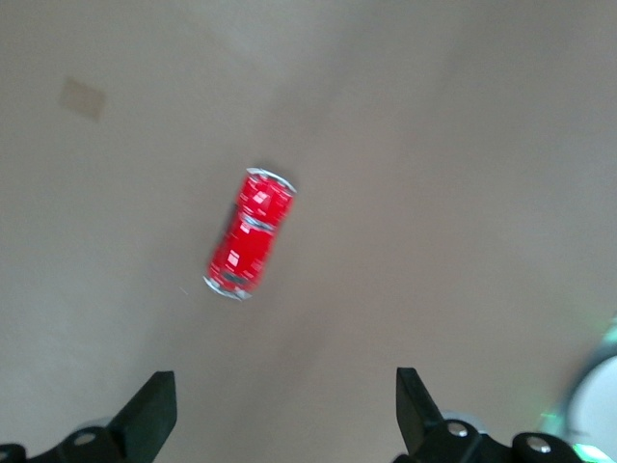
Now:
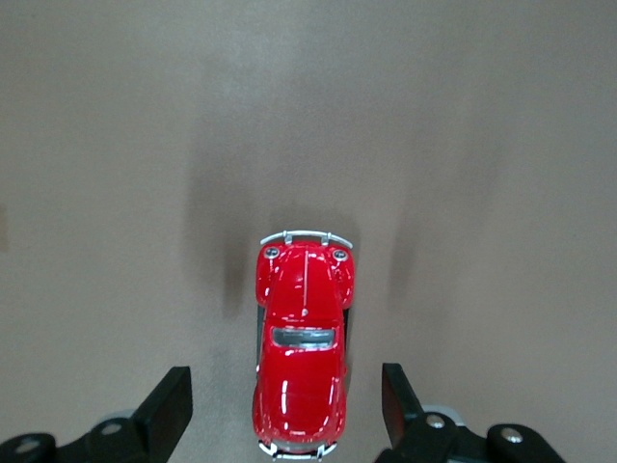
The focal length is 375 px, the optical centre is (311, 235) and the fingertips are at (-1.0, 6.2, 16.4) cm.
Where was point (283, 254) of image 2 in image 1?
[259, 181]
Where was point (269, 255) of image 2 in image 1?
[252, 178]
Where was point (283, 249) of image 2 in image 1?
[260, 179]
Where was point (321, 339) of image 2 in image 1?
[269, 229]
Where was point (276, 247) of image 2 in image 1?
[256, 176]
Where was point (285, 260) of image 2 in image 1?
[260, 185]
